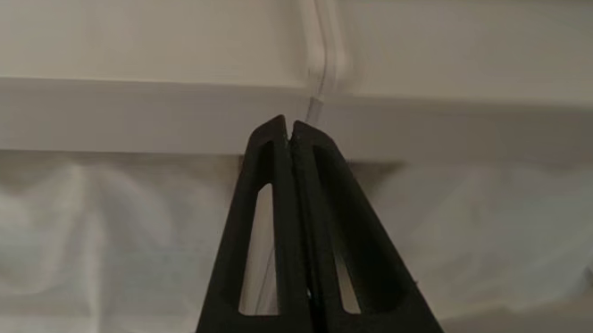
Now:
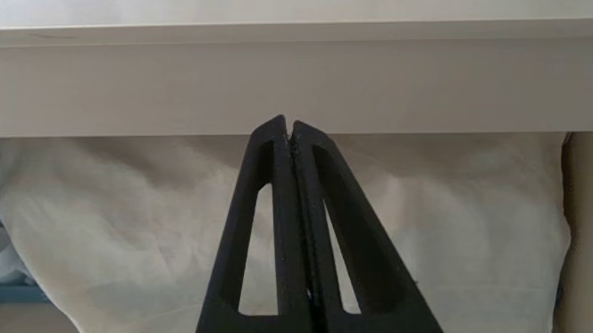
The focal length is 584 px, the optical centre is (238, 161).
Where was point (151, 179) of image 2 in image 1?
out of view
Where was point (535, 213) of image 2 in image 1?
[209, 194]
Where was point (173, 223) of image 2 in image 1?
out of view
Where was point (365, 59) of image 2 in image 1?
out of view
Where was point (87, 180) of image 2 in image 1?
out of view
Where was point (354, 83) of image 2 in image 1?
out of view
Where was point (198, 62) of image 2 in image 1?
out of view
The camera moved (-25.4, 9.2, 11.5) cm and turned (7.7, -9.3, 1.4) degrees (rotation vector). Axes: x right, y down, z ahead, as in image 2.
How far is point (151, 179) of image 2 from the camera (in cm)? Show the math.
Match in image 1: out of view, so can't triangulate
Depth by eye ≈ 71.1 cm
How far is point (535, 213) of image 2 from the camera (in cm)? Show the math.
Match in image 1: (209, 194)
Lens distortion: small
Without the rotation = (209, 194) rotated by (-7.7, 9.3, -1.4) degrees = (306, 274)
Shift in x = 306 - 535 = -229 px
Pixels from centre = 306 - 238 = 68 px
Depth = (focal length × move right - pixels from centre × move ahead) / shift = (584 × (-25.4) - 68 × 11.5) / (-229) = (-14833.6 - 782) / (-229) = -15615.6 / (-229) = 68.2 cm
